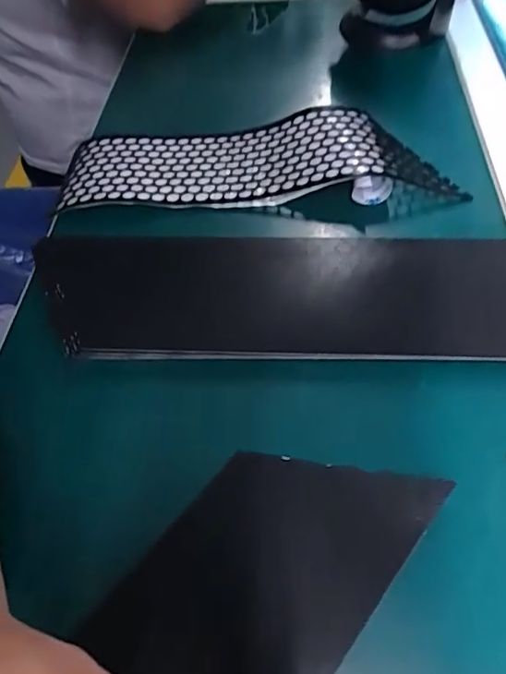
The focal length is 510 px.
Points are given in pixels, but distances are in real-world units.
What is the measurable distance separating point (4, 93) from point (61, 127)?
99 mm

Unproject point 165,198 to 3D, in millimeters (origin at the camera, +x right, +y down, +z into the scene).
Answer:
(-69, -110, 406)

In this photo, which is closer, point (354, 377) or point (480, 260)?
point (354, 377)

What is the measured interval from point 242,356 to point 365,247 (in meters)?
0.123

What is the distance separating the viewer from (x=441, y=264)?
0.374 meters

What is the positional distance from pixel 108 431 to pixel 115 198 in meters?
0.185

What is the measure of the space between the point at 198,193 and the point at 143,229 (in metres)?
0.057

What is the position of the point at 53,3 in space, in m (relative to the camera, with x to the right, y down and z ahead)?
(-0.243, -0.405, 0.624)

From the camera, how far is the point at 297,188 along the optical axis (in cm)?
39.0

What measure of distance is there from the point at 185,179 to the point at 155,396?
194 mm

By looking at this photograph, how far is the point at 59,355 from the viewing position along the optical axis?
321mm

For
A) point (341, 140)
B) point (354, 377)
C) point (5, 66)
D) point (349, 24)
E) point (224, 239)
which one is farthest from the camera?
point (5, 66)

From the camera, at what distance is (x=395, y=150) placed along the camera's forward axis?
0.425 metres

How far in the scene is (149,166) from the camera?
0.430 m

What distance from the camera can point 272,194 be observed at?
15.59 inches

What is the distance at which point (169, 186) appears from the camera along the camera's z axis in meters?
0.413

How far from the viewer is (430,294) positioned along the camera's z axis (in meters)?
0.400

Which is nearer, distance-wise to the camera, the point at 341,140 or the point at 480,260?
the point at 480,260

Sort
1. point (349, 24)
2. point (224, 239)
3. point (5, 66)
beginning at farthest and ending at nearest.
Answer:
point (5, 66)
point (349, 24)
point (224, 239)

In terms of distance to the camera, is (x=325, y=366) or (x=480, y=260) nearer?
(x=325, y=366)

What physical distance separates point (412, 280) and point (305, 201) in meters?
0.101

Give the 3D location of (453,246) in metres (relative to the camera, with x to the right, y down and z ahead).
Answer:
(0.140, -0.063, 0.359)

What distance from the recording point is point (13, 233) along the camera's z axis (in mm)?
758
